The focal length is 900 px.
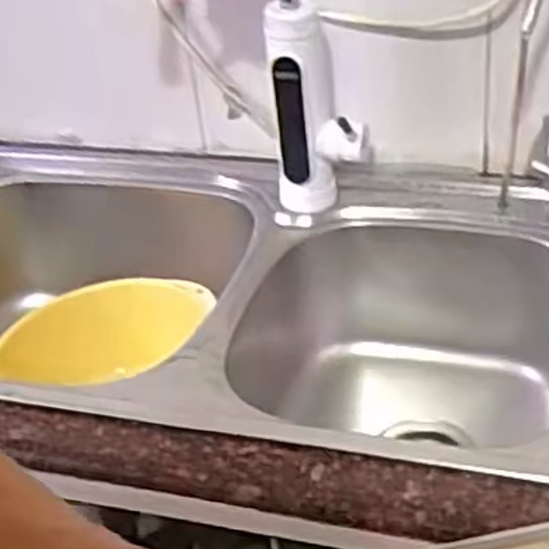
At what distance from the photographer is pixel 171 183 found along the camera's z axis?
1.074 meters

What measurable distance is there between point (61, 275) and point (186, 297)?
19.9 cm

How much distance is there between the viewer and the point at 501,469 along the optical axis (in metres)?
0.627

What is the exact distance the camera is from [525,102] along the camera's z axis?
901 millimetres

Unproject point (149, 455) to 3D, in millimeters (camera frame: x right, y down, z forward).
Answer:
(-95, 138, 683)

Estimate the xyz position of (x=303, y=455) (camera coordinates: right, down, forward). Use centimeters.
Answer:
(2.2, 13.5, 66.2)

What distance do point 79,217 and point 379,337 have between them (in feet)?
1.299

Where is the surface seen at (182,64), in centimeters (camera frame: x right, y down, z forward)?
(-10.3, -23.6, 103.3)

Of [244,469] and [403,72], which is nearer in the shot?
[244,469]

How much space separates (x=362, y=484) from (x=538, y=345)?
0.379 m

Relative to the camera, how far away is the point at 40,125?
3.811 feet

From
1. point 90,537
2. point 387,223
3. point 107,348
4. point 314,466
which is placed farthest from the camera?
point 107,348

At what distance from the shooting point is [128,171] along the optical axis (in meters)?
1.111

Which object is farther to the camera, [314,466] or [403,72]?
[403,72]

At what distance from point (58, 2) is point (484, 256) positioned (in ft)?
1.878

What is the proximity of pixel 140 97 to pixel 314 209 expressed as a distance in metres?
0.275

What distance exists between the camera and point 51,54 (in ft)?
3.619

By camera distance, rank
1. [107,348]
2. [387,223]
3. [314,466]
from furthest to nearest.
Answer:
[107,348] > [387,223] > [314,466]

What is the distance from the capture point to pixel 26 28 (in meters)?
1.101

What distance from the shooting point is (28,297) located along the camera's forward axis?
1142 millimetres

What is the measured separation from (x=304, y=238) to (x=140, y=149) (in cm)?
27.3

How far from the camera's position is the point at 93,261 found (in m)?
1.125

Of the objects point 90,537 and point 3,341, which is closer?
point 90,537
